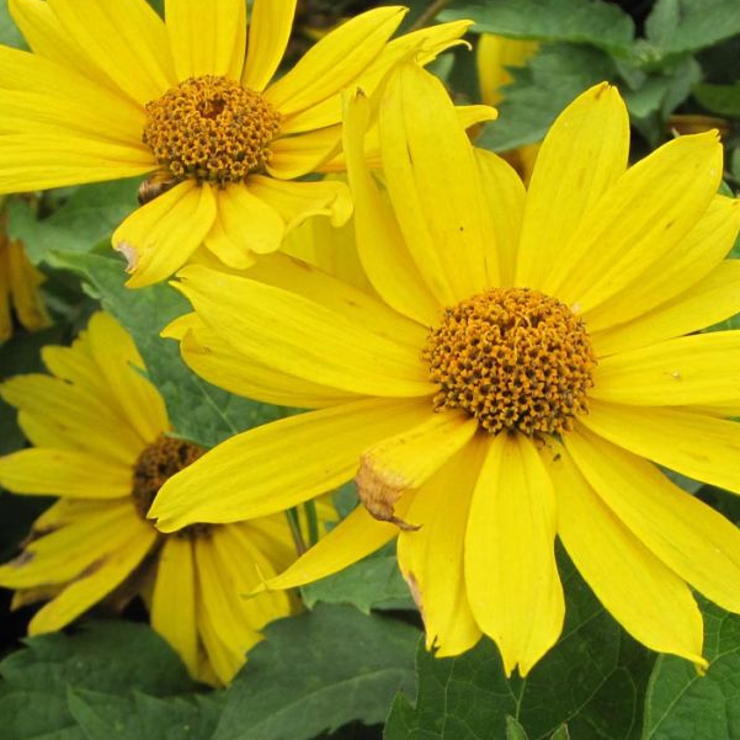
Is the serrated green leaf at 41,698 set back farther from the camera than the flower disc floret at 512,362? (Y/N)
Y
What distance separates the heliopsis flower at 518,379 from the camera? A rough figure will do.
24cm from the camera.
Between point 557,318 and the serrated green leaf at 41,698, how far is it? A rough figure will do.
About 10cm, straight-line.
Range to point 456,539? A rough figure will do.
Its depth is about 24cm.
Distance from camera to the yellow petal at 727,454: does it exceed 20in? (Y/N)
N
